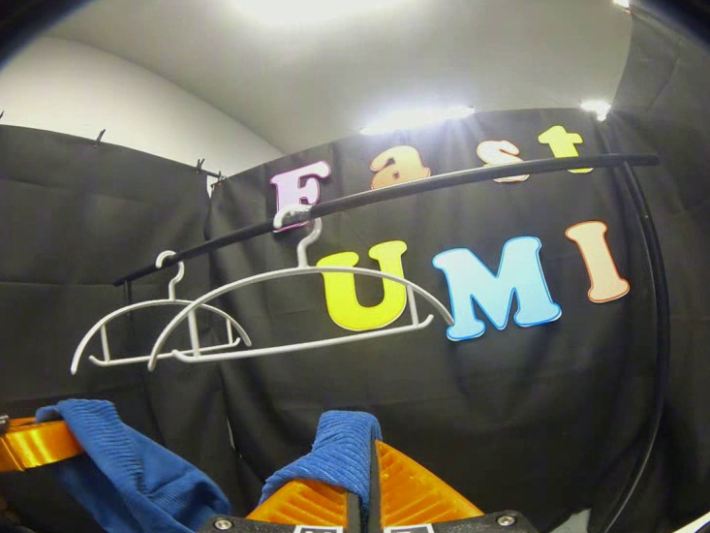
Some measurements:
In this image, the depth of the black rail seen at x=419, y=185 is roughly 32.6 centimetres.
The camera is separated from the spot at x=514, y=301 by 80.0 centimetres.
From the spot at x=282, y=325 to the spot at x=514, y=301 it is 71.8 centimetres.
The spot at x=567, y=165 appears at a camera distance of 27.1 centimetres.
From where the picture was taken, the spot at x=282, y=325 is about 96.1 centimetres away.
